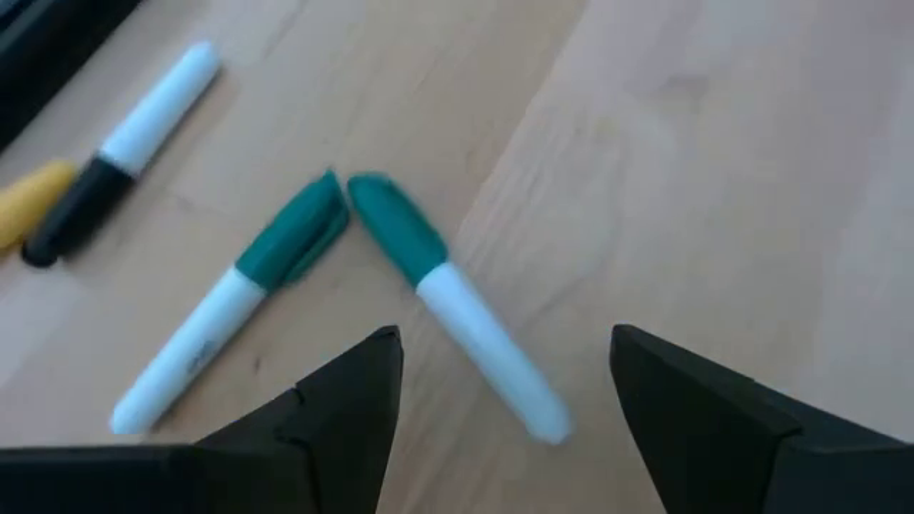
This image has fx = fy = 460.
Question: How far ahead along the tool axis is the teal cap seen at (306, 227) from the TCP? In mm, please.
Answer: approximately 32 mm

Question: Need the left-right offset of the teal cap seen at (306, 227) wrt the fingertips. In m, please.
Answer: left: 0.055 m

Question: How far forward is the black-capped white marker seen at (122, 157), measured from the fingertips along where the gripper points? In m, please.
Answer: approximately 0.056 m

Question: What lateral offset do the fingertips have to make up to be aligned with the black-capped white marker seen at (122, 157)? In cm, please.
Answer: left: 12.1 cm

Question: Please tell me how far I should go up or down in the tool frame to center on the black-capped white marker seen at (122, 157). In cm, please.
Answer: up: 3.6 cm

